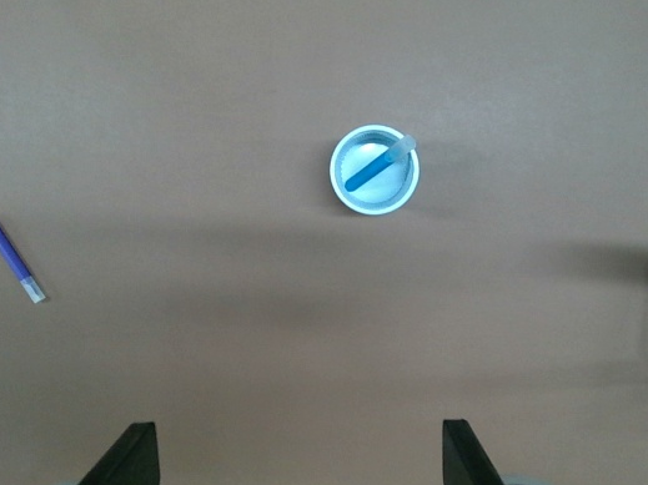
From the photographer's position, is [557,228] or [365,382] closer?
[557,228]

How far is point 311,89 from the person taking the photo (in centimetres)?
57.1

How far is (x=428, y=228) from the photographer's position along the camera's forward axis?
1.906ft

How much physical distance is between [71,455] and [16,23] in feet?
1.935

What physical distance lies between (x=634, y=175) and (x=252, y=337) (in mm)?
499

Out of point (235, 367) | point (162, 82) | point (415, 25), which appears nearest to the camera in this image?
point (415, 25)

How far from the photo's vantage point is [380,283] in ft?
1.968

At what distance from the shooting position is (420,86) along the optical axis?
0.555 meters

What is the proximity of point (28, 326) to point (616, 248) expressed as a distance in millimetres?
770

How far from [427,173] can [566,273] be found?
205 millimetres

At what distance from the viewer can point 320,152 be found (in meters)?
0.582

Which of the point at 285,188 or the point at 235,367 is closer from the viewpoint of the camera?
the point at 285,188

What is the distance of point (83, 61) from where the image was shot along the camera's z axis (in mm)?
599

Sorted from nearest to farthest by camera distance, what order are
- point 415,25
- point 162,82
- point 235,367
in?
1. point 415,25
2. point 162,82
3. point 235,367

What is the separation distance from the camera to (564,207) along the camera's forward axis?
0.557 meters

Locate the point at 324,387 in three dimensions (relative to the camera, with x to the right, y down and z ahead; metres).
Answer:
(0.000, 0.191, 0.633)

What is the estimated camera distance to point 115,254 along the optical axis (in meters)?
0.637

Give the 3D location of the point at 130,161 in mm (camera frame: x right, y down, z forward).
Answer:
(-243, -102, 613)

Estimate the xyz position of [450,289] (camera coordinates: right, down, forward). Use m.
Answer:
(0.155, 0.058, 0.590)

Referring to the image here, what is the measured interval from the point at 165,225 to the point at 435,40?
1.294 ft

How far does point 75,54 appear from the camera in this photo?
0.598m

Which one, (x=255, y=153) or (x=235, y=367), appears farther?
(x=235, y=367)

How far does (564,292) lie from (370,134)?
1.007ft
